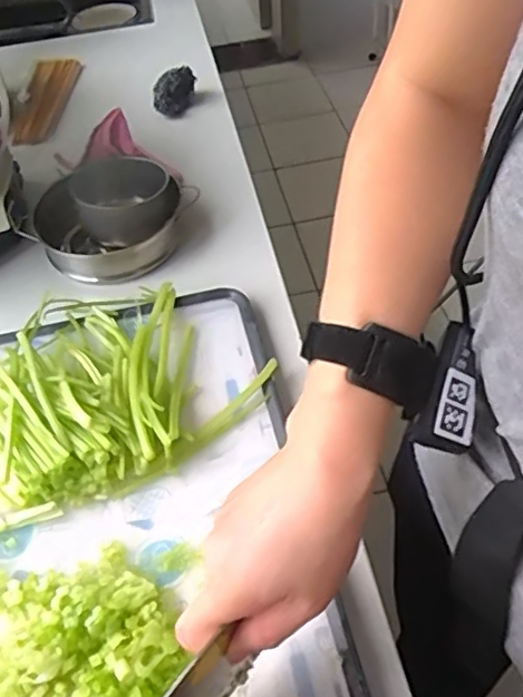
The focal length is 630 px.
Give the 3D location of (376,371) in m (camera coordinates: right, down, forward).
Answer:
(0.061, 0.010, 0.343)

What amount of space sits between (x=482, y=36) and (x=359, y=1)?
2532mm

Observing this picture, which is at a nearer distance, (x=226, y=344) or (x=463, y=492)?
(x=463, y=492)

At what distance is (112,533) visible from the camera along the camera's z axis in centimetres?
49.0

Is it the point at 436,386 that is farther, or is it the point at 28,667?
the point at 28,667

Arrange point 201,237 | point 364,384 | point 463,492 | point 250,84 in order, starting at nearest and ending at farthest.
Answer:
point 364,384 < point 463,492 < point 201,237 < point 250,84

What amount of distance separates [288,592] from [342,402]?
10.0 centimetres

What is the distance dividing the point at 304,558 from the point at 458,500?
0.437 feet

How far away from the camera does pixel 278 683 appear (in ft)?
1.40

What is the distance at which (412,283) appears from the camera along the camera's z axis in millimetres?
338

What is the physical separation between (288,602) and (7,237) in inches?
20.81

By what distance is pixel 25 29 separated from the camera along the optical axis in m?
1.10

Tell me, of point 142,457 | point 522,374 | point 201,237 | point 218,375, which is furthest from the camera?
point 201,237

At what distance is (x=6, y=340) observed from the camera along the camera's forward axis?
614mm

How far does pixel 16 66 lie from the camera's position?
1000mm

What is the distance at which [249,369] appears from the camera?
58.1 cm

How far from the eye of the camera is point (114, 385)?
544 mm

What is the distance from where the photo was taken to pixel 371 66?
2.50 m

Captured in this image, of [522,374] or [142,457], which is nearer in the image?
[522,374]

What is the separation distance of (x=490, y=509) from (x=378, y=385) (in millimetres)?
93

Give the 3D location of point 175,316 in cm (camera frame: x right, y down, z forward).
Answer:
(-8.5, -3.4, 61.7)

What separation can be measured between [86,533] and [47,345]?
197 mm

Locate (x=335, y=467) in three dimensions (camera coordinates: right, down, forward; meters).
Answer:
(0.038, 0.060, 0.345)
